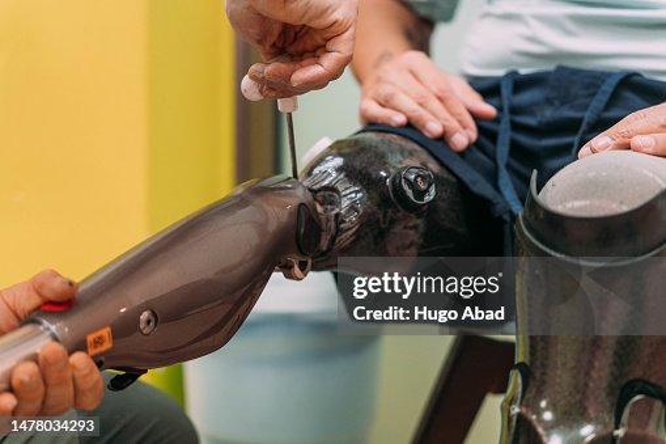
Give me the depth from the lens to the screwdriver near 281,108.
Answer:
Close to 158.5 cm.
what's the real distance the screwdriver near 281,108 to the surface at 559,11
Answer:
Estimated: 39.9 cm.
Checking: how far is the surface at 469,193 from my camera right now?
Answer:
Around 168.3 cm.
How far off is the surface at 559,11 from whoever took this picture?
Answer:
Depth: 177.6 cm.
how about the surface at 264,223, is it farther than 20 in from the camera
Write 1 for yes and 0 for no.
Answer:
1
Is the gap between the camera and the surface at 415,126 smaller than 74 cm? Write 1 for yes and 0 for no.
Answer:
0
